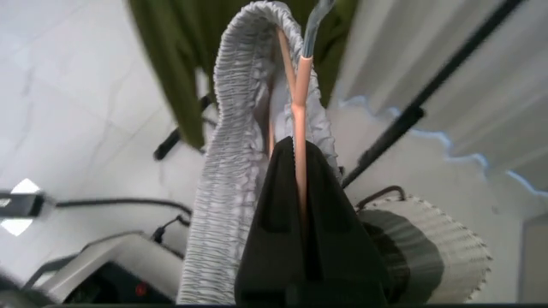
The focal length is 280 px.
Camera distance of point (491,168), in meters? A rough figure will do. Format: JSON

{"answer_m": 1.32}

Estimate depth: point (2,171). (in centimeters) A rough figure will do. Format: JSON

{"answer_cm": 111}

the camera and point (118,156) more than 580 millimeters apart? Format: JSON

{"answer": true}

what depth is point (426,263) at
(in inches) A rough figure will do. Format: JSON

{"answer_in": 36}

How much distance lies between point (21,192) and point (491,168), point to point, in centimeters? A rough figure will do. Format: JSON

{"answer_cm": 207}

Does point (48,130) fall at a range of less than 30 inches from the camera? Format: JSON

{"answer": false}

